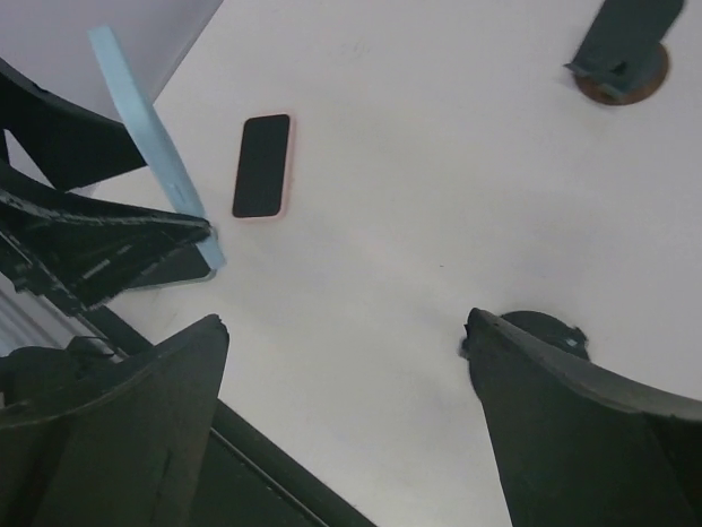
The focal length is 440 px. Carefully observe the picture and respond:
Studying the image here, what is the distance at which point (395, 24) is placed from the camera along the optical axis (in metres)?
0.59

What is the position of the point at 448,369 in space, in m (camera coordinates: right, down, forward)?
(0.101, 0.109, 0.455)

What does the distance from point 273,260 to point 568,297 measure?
0.33 meters

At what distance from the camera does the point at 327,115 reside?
1.908ft

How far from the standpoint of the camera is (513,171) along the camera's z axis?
492 mm

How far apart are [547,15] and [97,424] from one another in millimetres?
630

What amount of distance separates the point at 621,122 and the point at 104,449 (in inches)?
21.74

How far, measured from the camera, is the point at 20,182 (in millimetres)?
179

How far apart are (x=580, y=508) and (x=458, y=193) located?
0.45m

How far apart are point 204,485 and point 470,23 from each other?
0.64 m

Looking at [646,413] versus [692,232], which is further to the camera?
[692,232]

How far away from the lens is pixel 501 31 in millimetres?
544

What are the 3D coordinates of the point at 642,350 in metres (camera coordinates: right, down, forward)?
(0.275, 0.082, 0.411)

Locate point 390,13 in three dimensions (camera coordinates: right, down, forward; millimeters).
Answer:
(54, -341, 600)

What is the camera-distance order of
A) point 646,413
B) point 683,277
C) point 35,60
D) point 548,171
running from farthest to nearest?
point 35,60
point 548,171
point 683,277
point 646,413

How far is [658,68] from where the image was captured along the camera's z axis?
0.47m

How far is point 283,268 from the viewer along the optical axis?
1.768 ft

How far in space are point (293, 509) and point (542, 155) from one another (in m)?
0.47

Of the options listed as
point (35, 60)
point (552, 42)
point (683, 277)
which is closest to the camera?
point (683, 277)

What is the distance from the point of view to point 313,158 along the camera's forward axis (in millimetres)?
570

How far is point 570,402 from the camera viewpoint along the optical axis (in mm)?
80

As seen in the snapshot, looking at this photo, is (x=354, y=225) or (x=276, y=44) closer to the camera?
(x=354, y=225)

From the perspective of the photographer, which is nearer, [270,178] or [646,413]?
[646,413]
